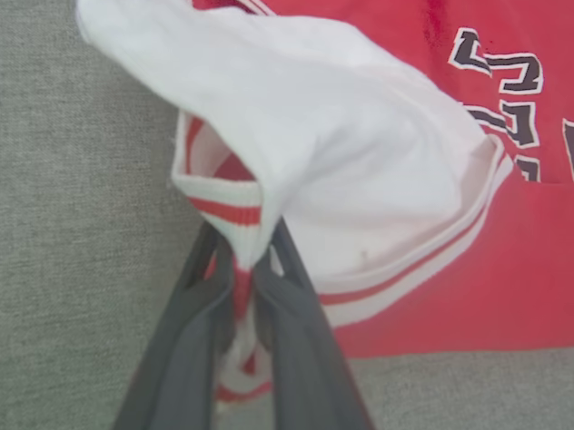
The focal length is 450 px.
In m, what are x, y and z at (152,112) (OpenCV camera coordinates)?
(-0.054, -0.041, 0.173)

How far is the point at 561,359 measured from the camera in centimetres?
20.9

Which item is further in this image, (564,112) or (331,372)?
(564,112)

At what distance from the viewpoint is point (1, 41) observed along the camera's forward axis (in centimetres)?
16.3

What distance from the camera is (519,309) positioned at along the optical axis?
0.196 meters

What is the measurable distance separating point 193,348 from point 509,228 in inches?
6.79

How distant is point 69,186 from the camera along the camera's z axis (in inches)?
6.13

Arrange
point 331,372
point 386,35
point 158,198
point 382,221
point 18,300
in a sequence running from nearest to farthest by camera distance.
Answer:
point 331,372 < point 382,221 < point 18,300 < point 158,198 < point 386,35

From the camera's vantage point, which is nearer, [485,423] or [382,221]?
[382,221]

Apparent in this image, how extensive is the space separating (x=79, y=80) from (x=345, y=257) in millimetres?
126

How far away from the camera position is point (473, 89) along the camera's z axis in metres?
0.215

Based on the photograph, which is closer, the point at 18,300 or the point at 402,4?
the point at 18,300

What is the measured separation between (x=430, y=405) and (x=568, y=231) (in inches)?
4.14

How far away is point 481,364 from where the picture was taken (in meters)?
0.193

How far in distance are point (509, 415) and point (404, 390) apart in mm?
52

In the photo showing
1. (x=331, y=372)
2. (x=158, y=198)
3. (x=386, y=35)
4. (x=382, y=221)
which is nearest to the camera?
(x=331, y=372)

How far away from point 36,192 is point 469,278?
16.7cm

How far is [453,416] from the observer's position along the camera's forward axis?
185 millimetres

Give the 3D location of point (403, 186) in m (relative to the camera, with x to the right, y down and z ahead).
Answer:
(0.030, -0.008, 0.119)

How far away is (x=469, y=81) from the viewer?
212 mm

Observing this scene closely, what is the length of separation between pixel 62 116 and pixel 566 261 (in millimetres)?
225

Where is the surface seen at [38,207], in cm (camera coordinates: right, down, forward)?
(-8.6, -0.3, 15.1)

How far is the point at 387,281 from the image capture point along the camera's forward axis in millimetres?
126
